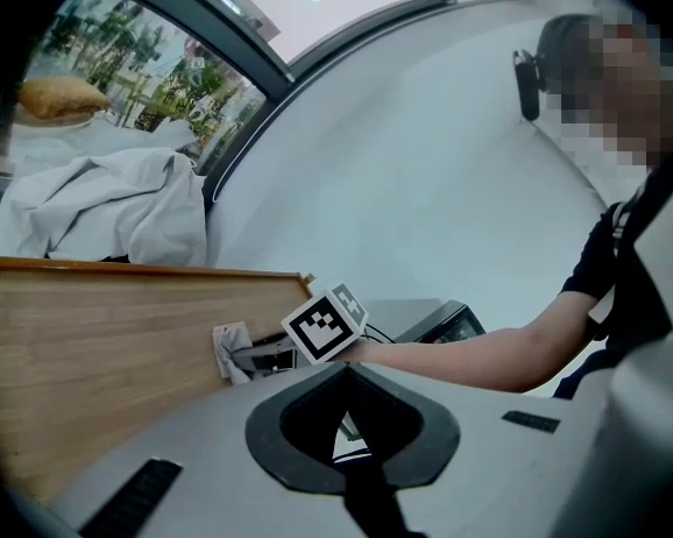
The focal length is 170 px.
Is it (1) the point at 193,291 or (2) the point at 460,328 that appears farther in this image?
(2) the point at 460,328

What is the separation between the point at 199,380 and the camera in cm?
17.0

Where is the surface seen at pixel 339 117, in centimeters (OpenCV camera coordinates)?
(0.5, -37.3, 35.7)

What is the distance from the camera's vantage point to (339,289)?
0.209 m

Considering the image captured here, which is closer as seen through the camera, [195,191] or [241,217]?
[195,191]

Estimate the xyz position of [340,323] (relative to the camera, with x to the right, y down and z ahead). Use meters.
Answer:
(0.004, 0.057, 0.178)

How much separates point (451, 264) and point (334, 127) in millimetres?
1085

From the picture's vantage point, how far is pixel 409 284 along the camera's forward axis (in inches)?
45.35

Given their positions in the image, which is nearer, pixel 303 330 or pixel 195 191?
pixel 303 330

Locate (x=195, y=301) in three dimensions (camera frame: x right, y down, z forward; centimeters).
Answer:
(-22.4, 4.8, 23.3)

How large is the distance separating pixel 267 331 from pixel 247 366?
103 millimetres

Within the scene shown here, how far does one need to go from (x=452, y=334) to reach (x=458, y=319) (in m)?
0.083

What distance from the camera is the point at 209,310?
24.5 cm

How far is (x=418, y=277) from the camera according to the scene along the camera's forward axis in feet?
3.731

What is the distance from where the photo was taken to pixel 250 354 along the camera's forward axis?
0.684 feet

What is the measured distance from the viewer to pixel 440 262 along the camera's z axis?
108.0 centimetres

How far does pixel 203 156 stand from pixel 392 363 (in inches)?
38.93

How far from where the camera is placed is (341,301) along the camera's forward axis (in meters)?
0.194

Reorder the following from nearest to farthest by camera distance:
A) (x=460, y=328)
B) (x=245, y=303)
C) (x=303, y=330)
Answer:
1. (x=303, y=330)
2. (x=245, y=303)
3. (x=460, y=328)

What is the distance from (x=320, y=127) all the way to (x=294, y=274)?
39.6cm

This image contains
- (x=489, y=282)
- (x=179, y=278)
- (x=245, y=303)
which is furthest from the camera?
(x=489, y=282)

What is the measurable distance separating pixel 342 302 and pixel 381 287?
3.326ft

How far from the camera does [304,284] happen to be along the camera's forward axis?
1.631ft
